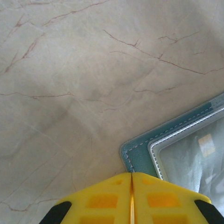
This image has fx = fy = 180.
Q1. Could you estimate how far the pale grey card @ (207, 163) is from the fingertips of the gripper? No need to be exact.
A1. The gap is 4 centimetres.

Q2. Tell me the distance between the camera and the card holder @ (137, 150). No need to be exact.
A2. About 9 centimetres.

